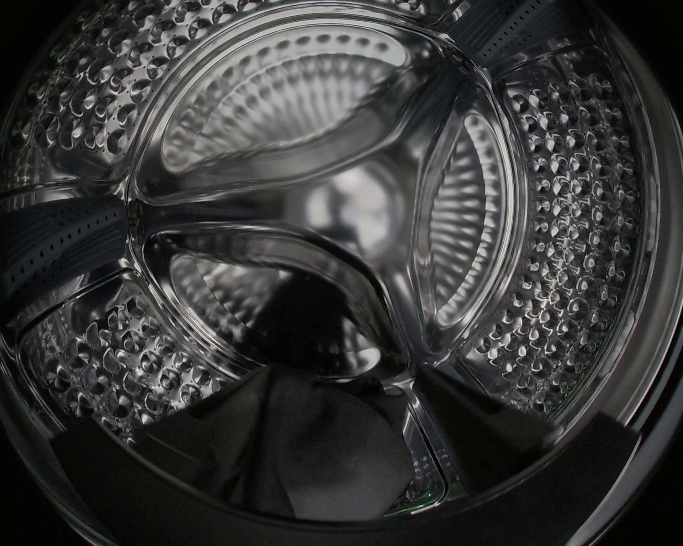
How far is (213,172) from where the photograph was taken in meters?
0.140

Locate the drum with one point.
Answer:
(570, 213)

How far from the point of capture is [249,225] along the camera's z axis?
15.6 cm

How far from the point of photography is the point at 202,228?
15.3cm

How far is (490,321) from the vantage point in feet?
0.699

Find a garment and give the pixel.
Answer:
(334, 455)

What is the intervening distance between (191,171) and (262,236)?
0.333ft

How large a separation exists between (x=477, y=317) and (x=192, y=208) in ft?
1.242

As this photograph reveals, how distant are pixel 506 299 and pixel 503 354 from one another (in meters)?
0.075

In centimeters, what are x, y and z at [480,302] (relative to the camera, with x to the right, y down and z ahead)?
(20.3, 4.4, 22.9)

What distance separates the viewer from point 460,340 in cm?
23.6

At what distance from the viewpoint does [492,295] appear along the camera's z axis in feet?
0.715

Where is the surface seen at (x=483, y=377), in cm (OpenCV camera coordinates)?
(19.0, 14.0, 18.6)

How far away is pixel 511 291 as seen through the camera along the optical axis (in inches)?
7.79

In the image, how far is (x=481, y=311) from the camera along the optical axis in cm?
22.6
